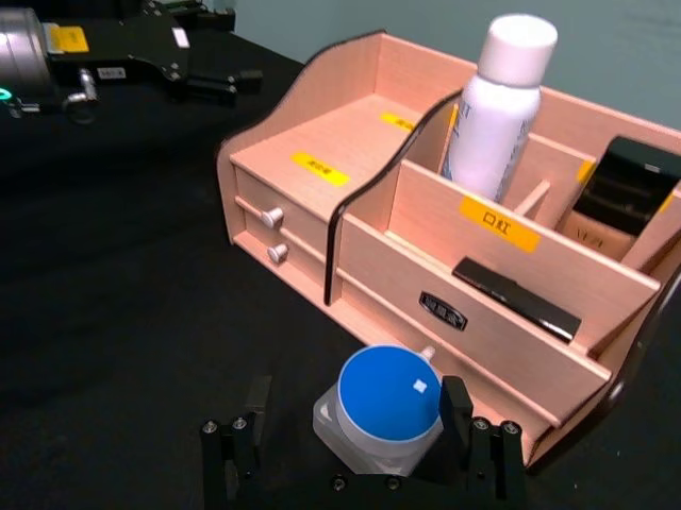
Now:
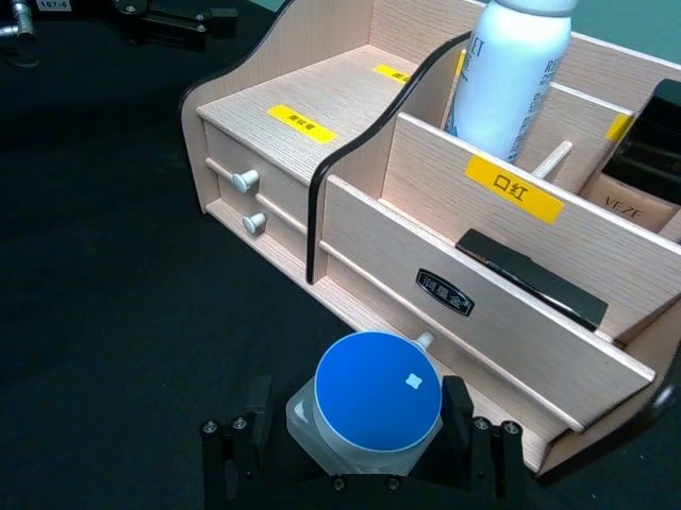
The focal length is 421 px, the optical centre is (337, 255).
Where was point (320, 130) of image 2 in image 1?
[336, 174]
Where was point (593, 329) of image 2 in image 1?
[567, 341]
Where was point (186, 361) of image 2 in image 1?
[223, 373]
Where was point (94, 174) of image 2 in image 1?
[133, 210]
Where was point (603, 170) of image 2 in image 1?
[574, 207]
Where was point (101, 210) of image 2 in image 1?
[142, 243]
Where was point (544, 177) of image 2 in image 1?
[525, 214]
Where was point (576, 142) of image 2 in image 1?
[552, 182]
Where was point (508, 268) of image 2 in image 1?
[496, 290]
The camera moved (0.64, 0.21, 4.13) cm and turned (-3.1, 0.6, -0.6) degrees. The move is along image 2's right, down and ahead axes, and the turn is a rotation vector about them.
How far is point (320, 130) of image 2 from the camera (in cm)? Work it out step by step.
Match in image 1: (336, 174)
Lens distortion: small
Without the rotation = (336, 174) rotated by (3.1, -0.6, 0.6) degrees = (333, 150)
Shift in y = 150 − 130 = 20 px
Pixels from centre = 150 − 255 = -105 px
Depth = (focal length × move down − pixels from centre × move ahead) / shift = (421 × 0.21 − (-105) × 4.13) / 20 = (88.41 − (-433.65)) / 20 = 522.06 / 20 = 26.1 cm
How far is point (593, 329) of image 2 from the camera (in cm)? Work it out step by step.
Match in image 1: (567, 341)
Lens distortion: small
Without the rotation = (567, 341) rotated by (3.1, -0.6, 0.6) degrees = (558, 319)
Shift in x = 558 − 593 = -35 px
Pixels from centre = 558 − 337 = 221 px
Depth = (focal length × move right − pixels from centre × move ahead) / shift = (421 × 0.64 − 221 × 4.13) / (-35) = (269.44 − 912.73) / (-35) = -643.29 / (-35) = 18.4 cm
